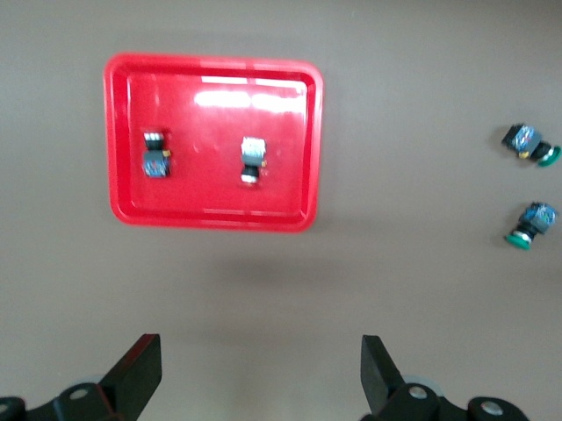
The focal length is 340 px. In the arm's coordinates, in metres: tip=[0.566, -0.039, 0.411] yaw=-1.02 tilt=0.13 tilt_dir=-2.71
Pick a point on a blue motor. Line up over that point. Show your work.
Blue motor: at (155, 156)
Going straight down, the gripper lands at: (281, 198)
Offset right in the picture ≈ -0.192 m
Offset up in the picture ≈ 0.076 m
Picture right, in the arm's axes = (cos(yaw), sin(yaw)) = (cos(-1.02), sin(-1.02)) = (0.523, -0.852)
Picture up, in the arm's axes = (-sin(yaw), cos(yaw)) = (0.852, 0.523)
Move = offset right · picture right + offset up · picture up = -0.192 · (0.523, -0.852) + 0.076 · (0.852, 0.523) = (-0.036, 0.203) m
New position = tip + move = (0.566, -0.039) + (-0.036, 0.203) = (0.530, 0.164) m
Distance to move = √((-0.036)² + 0.203²) = 0.206 m
Lined up before the move (within 0.02 m)? 0.206 ≥ 0.02, so no
